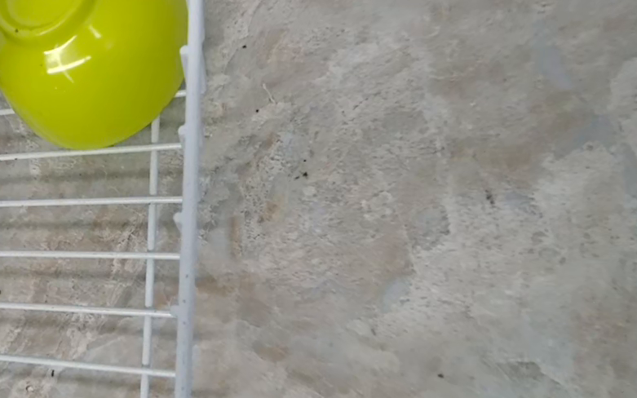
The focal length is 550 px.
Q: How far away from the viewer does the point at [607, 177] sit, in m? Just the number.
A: 0.271
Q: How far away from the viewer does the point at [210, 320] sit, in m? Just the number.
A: 0.268
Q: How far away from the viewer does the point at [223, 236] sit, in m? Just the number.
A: 0.275
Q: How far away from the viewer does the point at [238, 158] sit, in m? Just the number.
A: 0.283
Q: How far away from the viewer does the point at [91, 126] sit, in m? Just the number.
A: 0.238
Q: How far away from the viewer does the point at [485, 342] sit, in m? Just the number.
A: 0.261
